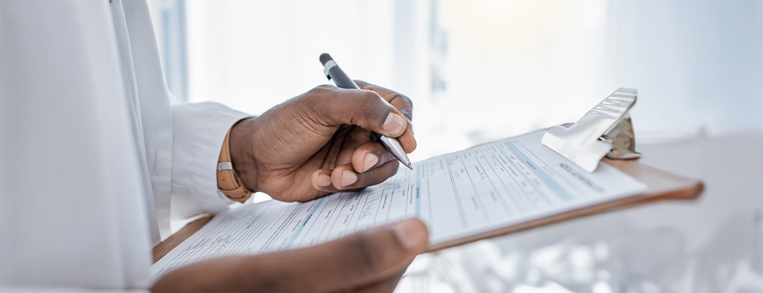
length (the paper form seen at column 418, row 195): 30.0 cm
